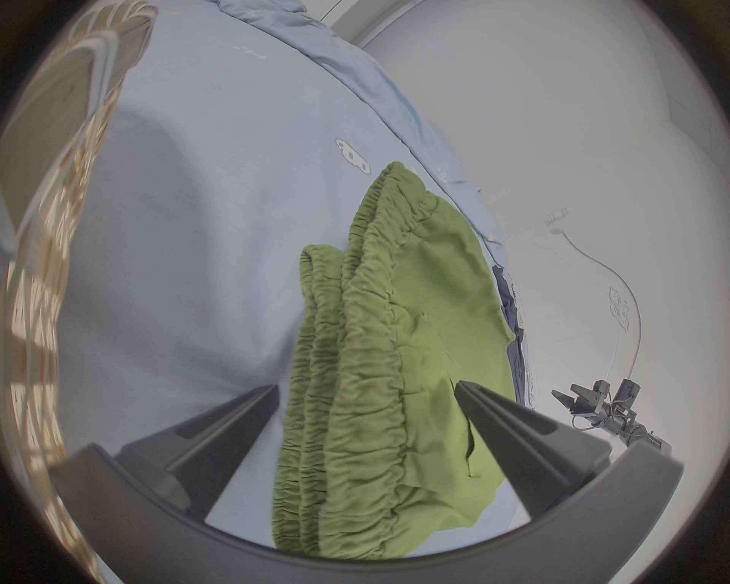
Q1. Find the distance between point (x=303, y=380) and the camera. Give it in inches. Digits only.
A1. 3.0

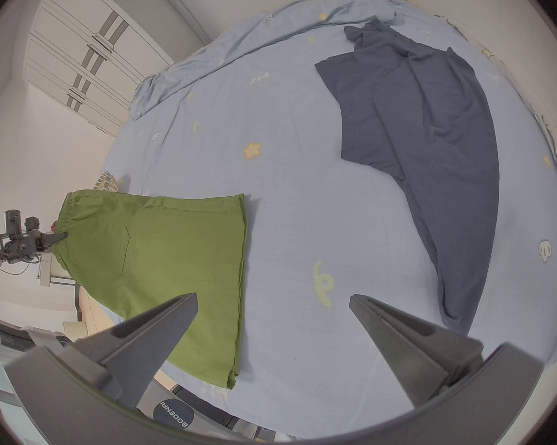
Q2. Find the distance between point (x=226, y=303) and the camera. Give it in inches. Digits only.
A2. 8.2

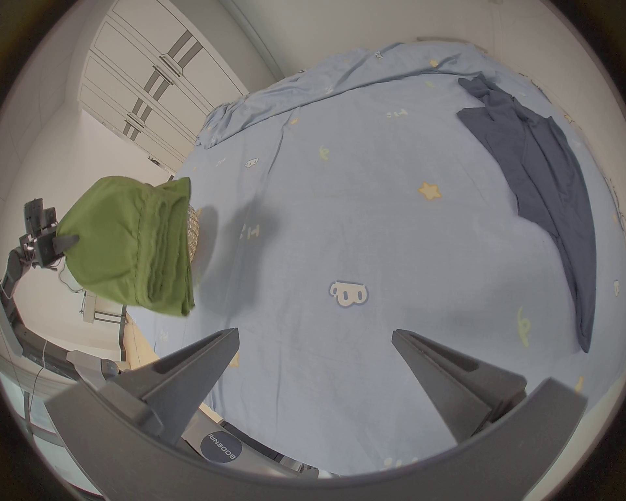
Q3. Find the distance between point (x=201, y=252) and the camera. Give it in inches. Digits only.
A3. 15.4

